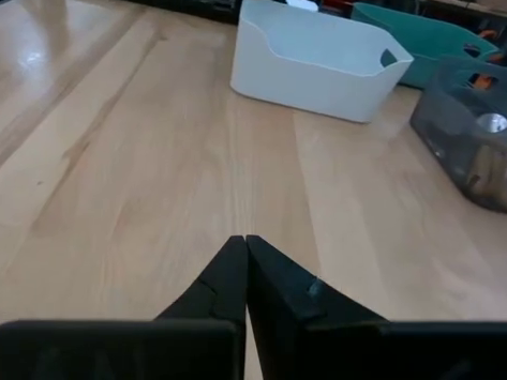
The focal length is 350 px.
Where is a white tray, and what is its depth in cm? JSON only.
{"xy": [328, 43], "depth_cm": 46.9}
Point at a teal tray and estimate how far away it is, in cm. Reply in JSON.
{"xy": [430, 38], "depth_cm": 61.3}
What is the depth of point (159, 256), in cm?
22.5
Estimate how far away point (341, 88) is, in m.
0.40
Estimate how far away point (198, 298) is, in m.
0.07
